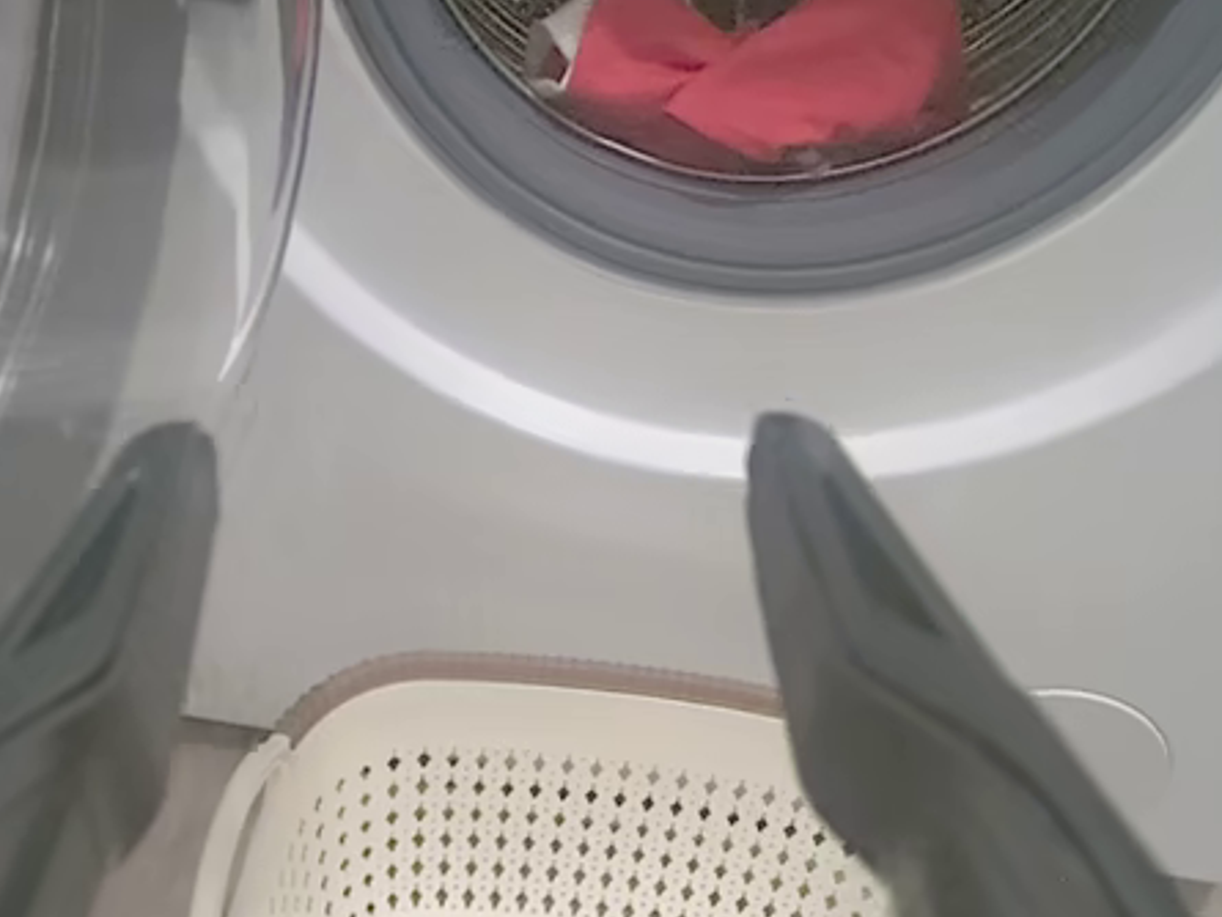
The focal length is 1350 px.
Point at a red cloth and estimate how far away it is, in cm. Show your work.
Location: (833, 83)
Edges: (557, 83), (962, 44)
Apparent size = sqrt((962 - 557)^2 + (83 - 44)^2) = 407 px
Real size: about 17.4 cm
Distance from the camera = focal length * real size / apparent size = 1350 * 17.4 / 407 = 57.7 cm
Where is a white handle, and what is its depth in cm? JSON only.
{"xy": [259, 764], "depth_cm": 52.4}
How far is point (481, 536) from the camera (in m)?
0.624
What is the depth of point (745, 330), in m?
0.570
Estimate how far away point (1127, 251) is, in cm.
52.8
